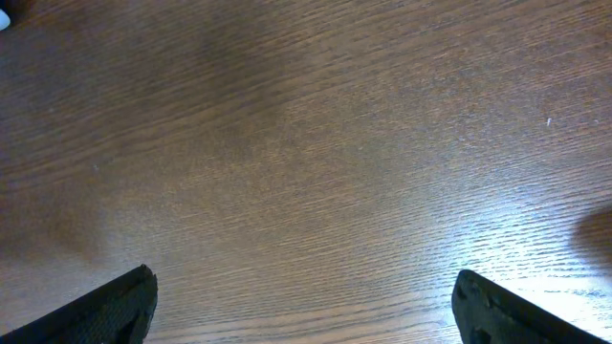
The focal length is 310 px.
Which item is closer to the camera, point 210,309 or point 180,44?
point 180,44

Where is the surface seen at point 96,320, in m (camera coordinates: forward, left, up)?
(0.069, 0.046, -0.033)

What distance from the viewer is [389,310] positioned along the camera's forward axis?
210 mm

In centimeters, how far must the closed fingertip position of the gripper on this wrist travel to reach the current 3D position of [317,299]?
13.3

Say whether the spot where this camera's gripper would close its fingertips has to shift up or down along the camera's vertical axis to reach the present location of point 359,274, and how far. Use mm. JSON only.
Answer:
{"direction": "down", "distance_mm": 35}

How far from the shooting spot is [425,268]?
0.663ft

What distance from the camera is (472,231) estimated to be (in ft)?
0.64

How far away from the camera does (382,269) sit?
206 mm

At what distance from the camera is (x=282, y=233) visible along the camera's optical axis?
0.21 meters

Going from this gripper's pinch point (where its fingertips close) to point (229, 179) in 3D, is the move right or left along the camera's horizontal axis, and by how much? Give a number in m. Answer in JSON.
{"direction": "left", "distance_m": 0.049}

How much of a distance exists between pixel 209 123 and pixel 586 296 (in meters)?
0.26

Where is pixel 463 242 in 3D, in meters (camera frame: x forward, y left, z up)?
(0.196, -0.102, -0.045)

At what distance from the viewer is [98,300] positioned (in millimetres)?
70

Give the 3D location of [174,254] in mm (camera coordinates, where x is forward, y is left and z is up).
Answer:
(225, 94, -61)

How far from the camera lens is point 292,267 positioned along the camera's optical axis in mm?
214

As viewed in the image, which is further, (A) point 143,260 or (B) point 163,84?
(A) point 143,260

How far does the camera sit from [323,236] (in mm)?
208

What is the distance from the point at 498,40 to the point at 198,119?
0.619ft

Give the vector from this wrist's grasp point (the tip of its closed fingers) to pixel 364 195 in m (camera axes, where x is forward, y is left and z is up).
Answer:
(0.105, -0.040, 0.019)

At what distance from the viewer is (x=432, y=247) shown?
0.20 m

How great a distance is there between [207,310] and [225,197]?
0.09 m

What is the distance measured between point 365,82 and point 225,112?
0.301 feet

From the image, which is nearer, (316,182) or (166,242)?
(316,182)

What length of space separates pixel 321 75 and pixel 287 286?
0.14 m

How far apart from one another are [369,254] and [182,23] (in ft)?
0.64
